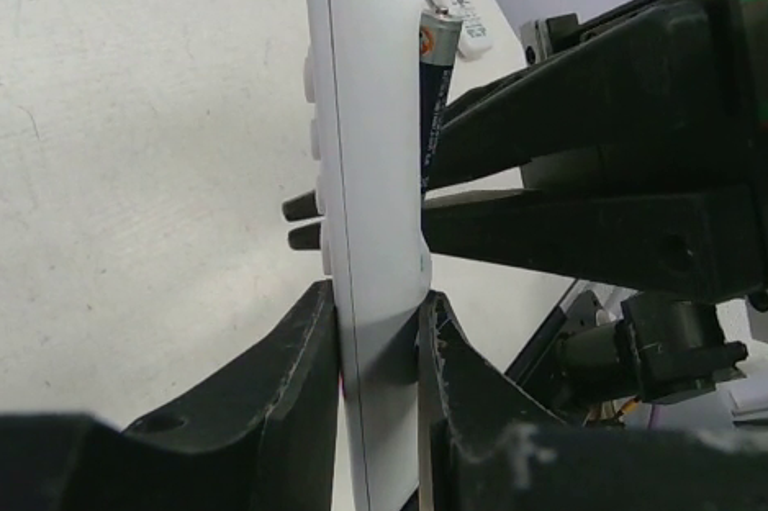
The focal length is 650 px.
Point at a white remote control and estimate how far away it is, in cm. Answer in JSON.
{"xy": [362, 74], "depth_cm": 10.9}
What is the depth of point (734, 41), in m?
0.117
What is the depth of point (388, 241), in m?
0.120
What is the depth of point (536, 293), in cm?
57.5
